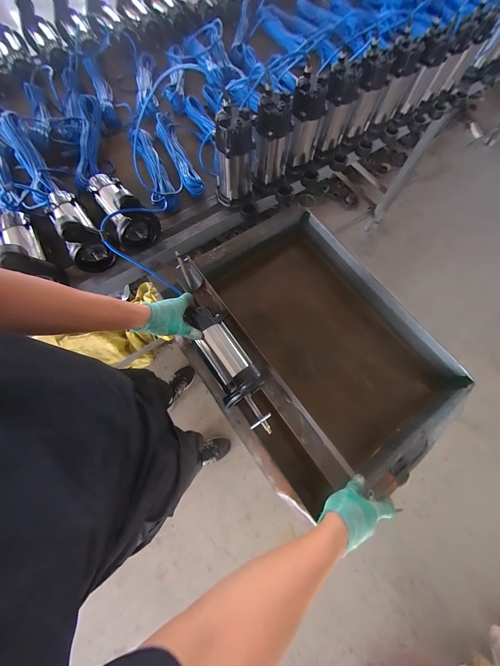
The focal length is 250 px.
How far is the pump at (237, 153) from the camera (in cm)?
68.3
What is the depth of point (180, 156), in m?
0.79
